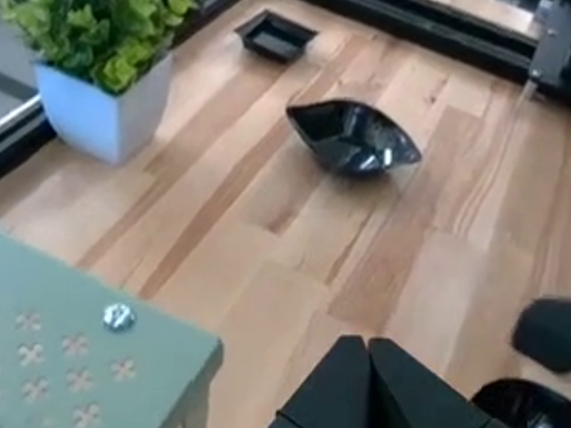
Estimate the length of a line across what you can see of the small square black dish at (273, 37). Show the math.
True span: about 6.4 cm
Edges: (243, 23), (304, 51)
Span in pixels = sqrt((304 - 243)^2 + (51 - 23)^2) = 67 px
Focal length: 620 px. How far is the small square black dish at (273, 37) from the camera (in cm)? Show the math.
Distance from the camera = focal length * true span / span in pixels = 620 * 6.4 / 67 = 59.2 cm
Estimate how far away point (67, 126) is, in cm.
42.6
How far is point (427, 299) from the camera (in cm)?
41.3
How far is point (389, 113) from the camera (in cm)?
55.5
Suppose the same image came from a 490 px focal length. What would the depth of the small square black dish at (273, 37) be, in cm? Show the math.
Distance from the camera = focal length * true span / span in pixels = 490 * 6.4 / 67 = 46.8 cm
